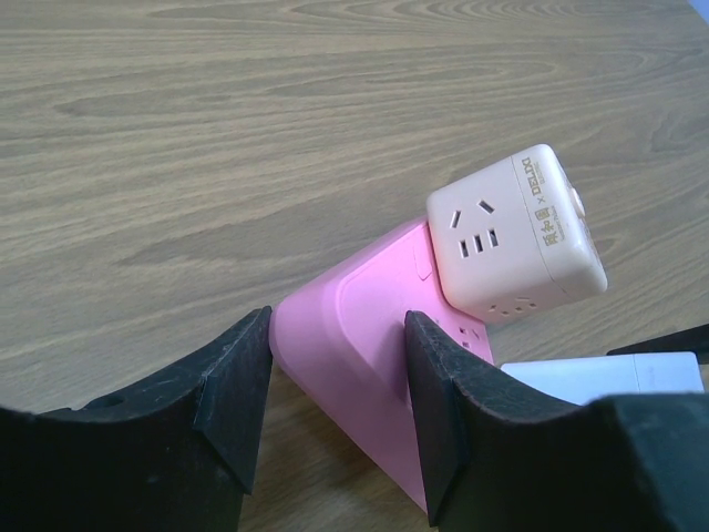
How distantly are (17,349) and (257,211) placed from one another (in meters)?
0.119

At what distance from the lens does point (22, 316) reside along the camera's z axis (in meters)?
0.174

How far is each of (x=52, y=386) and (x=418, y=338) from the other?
0.147 m

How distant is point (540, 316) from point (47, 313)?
9.95 inches

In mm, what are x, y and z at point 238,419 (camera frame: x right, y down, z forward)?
(-27, 33, 98)

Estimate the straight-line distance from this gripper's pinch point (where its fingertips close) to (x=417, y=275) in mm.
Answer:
37

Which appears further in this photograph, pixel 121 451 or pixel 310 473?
pixel 310 473

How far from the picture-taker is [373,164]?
0.270 metres

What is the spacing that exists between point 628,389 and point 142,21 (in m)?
0.313

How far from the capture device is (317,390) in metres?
0.136

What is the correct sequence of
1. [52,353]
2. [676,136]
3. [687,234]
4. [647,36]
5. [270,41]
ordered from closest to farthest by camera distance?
[52,353] → [270,41] → [687,234] → [676,136] → [647,36]

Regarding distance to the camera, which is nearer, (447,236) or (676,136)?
(447,236)

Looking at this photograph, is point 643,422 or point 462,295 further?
point 462,295

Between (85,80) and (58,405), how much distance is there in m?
0.171

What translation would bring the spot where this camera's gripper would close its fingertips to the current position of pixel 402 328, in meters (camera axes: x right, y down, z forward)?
(0.021, 0.003, 0.001)

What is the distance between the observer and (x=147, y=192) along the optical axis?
215 millimetres

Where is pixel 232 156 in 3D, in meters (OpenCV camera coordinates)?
(-0.069, -0.064, 0.239)

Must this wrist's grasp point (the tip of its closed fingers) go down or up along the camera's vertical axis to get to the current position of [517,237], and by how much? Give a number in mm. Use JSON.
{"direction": "up", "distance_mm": 29}

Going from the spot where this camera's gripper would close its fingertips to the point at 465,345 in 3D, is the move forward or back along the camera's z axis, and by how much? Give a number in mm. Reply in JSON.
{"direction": "forward", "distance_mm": 37}

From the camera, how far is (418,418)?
4.50 inches

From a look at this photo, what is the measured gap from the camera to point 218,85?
0.847ft

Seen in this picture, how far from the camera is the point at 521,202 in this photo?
0.533 ft

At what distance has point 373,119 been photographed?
288 millimetres

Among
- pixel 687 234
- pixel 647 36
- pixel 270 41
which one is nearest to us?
pixel 270 41

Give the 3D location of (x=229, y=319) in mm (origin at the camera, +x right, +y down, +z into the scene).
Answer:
(-59, 22, 201)

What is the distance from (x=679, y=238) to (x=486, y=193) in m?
0.265

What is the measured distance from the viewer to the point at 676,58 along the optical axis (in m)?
0.487
